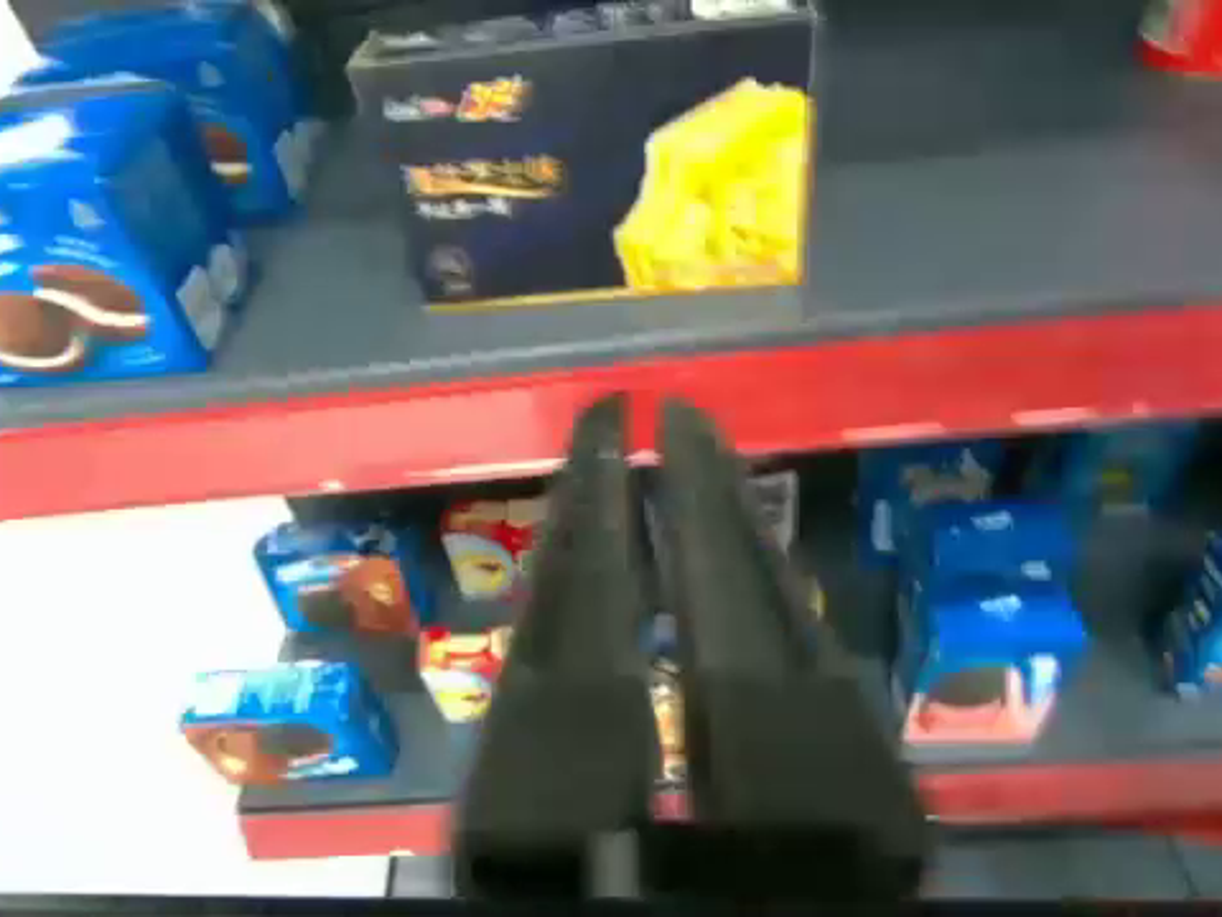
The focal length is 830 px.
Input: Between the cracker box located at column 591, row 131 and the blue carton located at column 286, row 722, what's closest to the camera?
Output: The cracker box.
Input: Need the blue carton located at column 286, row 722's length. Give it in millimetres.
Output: ~139 mm.
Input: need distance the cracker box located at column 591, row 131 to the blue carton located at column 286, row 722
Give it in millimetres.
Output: ~474 mm.
